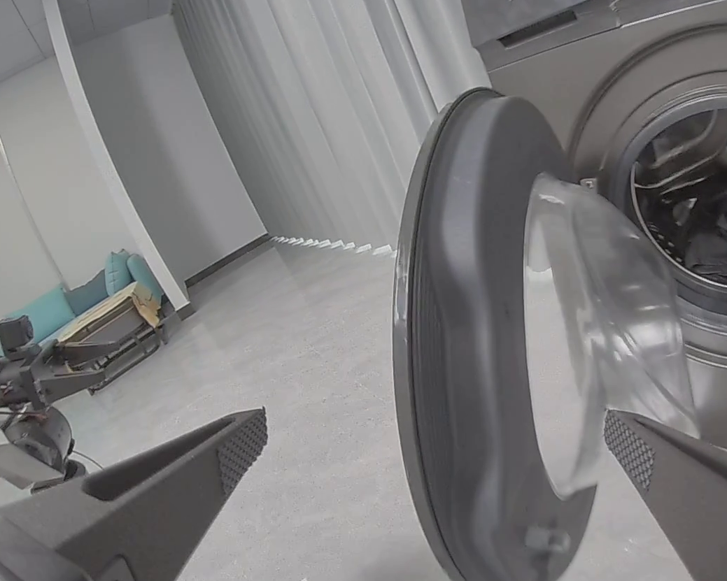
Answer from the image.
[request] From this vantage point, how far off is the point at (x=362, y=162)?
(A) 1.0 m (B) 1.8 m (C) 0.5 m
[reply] B
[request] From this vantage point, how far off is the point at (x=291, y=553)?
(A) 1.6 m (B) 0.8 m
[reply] B
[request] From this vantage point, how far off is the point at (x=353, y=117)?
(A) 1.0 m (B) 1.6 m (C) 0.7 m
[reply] B
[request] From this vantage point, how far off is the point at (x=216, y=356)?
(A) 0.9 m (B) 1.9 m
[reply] B
